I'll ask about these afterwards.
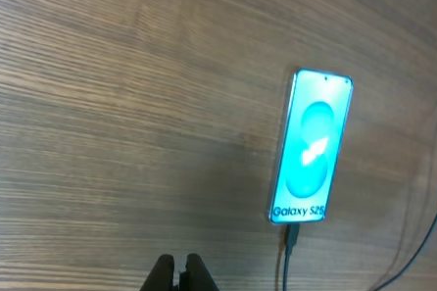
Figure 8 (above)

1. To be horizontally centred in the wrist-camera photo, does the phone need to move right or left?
left
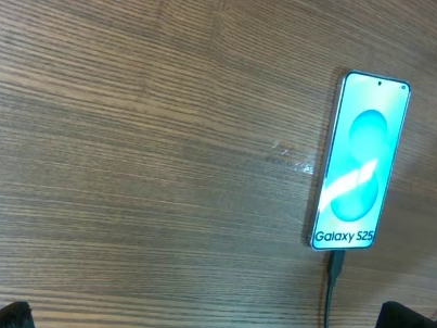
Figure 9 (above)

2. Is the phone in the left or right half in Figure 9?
right
